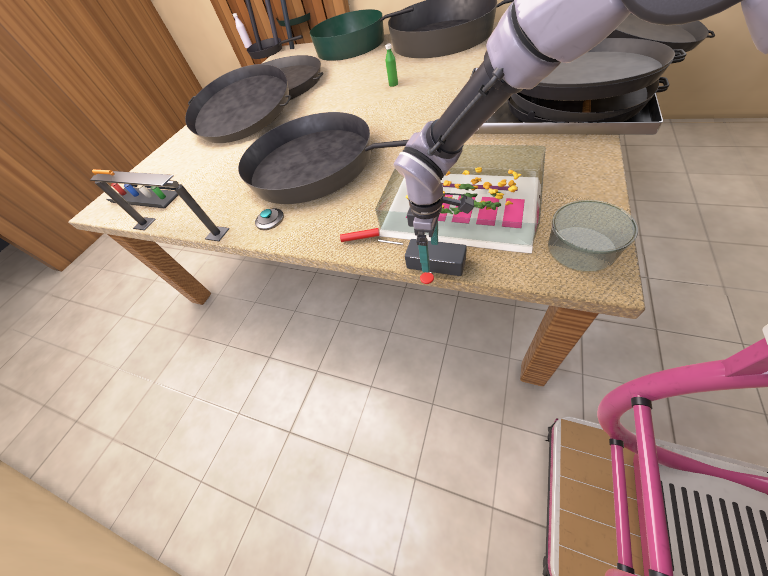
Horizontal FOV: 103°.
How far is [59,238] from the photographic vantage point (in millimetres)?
2421

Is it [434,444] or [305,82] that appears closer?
[434,444]

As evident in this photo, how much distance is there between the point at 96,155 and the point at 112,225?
6.355 feet

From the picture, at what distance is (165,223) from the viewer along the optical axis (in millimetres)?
1253

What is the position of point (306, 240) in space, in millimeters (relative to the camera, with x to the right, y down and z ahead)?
(-264, -162, 1041)

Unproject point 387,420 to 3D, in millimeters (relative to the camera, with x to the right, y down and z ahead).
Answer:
(16, 594, 1373)

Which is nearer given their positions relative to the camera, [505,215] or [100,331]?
[505,215]

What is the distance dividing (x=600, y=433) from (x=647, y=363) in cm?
51.5

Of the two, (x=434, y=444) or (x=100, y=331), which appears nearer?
(x=434, y=444)

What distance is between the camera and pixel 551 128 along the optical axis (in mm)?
1131

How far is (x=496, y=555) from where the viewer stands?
1055 mm

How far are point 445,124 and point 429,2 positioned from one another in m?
2.303

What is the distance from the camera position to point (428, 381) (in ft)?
4.732

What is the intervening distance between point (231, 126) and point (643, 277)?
229.2 cm

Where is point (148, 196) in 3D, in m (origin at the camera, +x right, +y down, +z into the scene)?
(-1.049, -0.408, 1.363)

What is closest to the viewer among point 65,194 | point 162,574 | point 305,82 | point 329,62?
point 162,574

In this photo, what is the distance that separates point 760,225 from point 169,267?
3208 millimetres

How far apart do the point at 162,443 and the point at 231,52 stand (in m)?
3.309

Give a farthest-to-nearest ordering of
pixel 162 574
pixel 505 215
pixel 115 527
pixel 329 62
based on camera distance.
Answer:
pixel 329 62
pixel 115 527
pixel 162 574
pixel 505 215

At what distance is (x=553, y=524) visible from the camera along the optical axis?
936mm

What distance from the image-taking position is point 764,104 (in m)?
2.032

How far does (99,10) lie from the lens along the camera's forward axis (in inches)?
95.49

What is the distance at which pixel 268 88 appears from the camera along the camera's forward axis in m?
1.738
